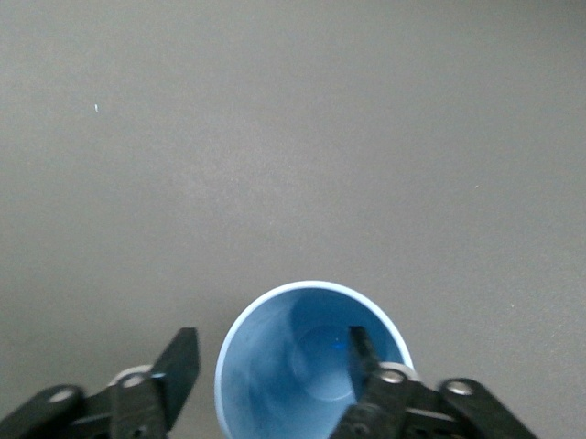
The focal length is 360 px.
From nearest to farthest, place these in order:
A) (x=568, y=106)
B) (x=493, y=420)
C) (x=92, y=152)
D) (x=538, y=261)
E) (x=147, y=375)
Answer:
(x=493, y=420) < (x=147, y=375) < (x=538, y=261) < (x=568, y=106) < (x=92, y=152)

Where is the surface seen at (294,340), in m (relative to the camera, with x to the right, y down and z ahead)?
(-0.001, 0.074, 0.225)

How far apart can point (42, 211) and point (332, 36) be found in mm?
297

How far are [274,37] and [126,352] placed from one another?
0.959 feet

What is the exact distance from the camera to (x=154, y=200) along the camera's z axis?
11.45 inches

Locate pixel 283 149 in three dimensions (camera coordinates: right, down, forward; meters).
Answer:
(-0.010, -0.060, 0.287)

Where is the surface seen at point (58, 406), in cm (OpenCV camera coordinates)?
(-6.8, 5.2, 10.0)

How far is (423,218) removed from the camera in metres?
0.25

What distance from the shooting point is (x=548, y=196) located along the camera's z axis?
0.25 m

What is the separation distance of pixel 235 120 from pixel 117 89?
12.7cm

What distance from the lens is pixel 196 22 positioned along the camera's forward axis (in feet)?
1.12

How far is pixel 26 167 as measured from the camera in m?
0.32

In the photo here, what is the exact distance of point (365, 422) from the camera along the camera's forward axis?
86 mm

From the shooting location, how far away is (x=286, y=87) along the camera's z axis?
305 mm

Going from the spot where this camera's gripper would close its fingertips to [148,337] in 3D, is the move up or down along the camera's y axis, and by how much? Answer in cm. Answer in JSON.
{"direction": "down", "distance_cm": 2.1}

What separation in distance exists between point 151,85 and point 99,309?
0.667ft

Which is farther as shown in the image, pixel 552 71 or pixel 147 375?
pixel 552 71

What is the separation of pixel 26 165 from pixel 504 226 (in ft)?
1.32

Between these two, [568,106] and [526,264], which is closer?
[526,264]

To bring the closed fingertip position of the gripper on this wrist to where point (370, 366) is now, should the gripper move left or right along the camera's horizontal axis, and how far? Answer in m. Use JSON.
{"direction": "right", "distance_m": 0.036}

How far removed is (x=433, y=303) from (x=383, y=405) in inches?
6.12

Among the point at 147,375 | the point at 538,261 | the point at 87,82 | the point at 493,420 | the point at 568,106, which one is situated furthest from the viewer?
the point at 87,82

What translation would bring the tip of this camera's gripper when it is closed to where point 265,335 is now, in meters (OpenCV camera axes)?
(-0.007, 0.000, 0.034)

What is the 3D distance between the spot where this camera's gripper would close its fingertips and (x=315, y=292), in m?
0.04

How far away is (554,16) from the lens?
28.7 cm

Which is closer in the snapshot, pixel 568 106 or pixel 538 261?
pixel 538 261

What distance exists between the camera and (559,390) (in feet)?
0.69
